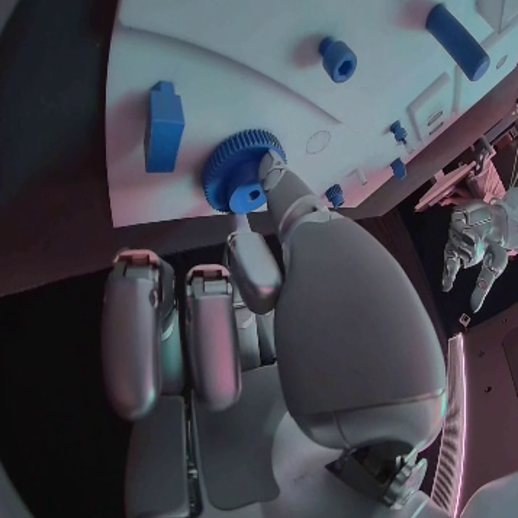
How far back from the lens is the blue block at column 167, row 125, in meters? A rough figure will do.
0.06
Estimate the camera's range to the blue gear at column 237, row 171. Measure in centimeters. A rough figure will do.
11
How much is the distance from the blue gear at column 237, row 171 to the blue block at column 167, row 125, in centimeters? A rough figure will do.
6
